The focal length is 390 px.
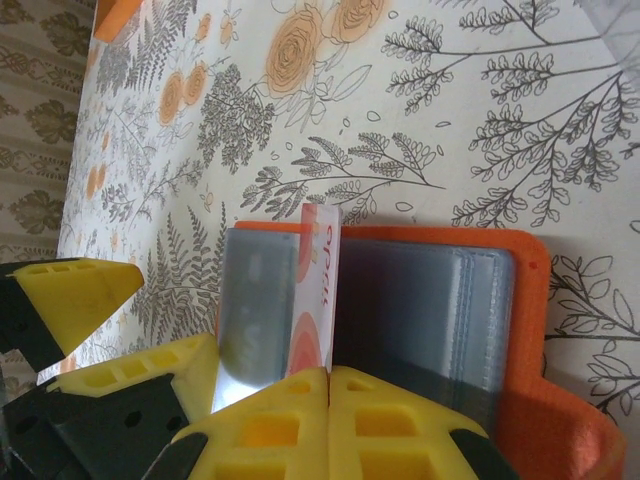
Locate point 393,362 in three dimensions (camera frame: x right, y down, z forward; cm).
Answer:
(1.9, 3.3, 10.4)

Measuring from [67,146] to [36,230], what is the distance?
0.139m

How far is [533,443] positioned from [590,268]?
4.0 cm

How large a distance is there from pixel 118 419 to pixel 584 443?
131 mm

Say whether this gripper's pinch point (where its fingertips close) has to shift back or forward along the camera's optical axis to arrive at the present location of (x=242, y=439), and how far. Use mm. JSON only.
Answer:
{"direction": "back", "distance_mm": 25}

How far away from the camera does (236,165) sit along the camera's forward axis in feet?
0.674

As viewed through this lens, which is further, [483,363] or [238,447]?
[483,363]

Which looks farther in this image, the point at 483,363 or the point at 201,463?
the point at 483,363

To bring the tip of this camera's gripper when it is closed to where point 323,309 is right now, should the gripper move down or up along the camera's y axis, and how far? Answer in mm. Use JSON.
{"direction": "up", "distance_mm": 19}

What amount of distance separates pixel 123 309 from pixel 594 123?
323 mm

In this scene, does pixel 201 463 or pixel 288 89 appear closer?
pixel 201 463

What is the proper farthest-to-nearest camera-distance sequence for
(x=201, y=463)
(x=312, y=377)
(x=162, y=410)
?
(x=162, y=410) → (x=312, y=377) → (x=201, y=463)

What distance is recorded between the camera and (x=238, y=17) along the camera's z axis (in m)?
0.226

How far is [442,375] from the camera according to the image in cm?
9.3

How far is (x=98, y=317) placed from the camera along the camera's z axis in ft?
0.770

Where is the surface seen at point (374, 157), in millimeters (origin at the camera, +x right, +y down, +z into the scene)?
(18, -29, 136)

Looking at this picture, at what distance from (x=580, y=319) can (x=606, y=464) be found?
2.8 cm

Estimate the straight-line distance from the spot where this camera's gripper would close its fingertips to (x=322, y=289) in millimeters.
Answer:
24

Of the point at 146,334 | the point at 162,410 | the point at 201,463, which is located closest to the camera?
the point at 201,463

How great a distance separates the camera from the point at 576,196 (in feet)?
0.294

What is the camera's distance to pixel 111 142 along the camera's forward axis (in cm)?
39.8

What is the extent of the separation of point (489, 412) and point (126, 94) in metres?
0.417

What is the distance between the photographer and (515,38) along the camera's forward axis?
0.343 ft

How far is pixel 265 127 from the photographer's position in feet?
0.622

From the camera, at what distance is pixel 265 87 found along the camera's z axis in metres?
0.194

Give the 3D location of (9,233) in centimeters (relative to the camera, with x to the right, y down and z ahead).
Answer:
(-45.8, -0.9, 56.3)

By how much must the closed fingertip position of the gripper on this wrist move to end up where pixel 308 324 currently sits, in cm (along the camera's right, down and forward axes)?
(-0.5, -1.3, 1.2)
